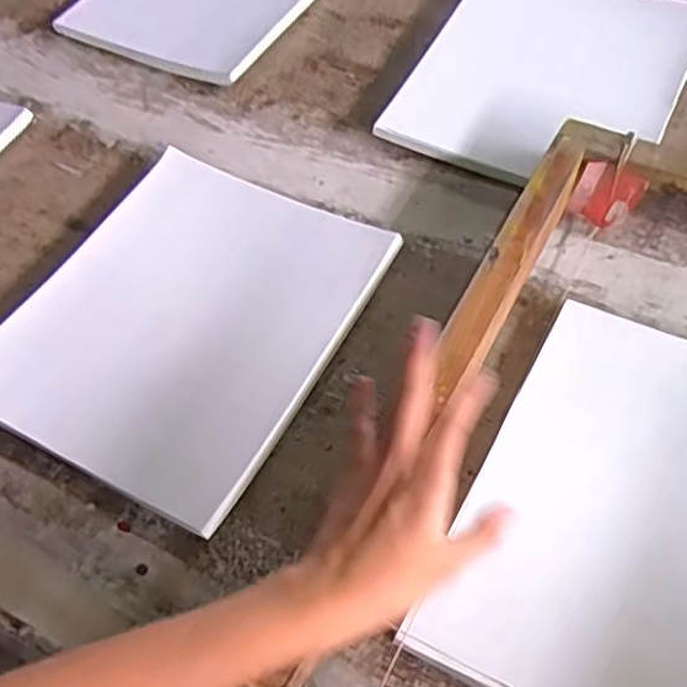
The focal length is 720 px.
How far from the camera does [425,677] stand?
417mm

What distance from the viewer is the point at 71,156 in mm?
697

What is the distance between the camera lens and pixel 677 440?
46.8 centimetres

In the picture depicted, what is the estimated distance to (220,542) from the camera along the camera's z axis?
1.554 feet

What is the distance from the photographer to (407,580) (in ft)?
1.195

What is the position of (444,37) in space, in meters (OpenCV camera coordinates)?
(0.097, -0.291, 0.697)

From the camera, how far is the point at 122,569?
1.551 ft

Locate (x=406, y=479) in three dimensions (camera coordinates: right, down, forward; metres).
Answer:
(0.033, 0.072, 0.377)

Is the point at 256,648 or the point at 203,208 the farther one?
the point at 203,208

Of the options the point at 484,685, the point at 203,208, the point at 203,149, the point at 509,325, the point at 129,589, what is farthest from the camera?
the point at 203,149

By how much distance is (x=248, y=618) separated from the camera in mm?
340

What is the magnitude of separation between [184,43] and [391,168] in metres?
0.279

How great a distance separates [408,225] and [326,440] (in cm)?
20.5

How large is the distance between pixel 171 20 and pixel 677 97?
511mm

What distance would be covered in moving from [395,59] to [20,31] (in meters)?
0.408

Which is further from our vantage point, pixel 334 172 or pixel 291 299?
pixel 334 172

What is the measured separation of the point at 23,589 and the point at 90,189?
35.4 cm

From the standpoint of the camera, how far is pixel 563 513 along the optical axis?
1.500 feet

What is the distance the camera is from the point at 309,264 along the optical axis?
570mm

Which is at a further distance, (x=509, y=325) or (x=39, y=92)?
(x=39, y=92)

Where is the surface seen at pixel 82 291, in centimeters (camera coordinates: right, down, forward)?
(-20.2, -4.0, 57.7)

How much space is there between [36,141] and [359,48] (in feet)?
1.065

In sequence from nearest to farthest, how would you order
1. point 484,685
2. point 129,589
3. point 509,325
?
point 484,685 < point 129,589 < point 509,325
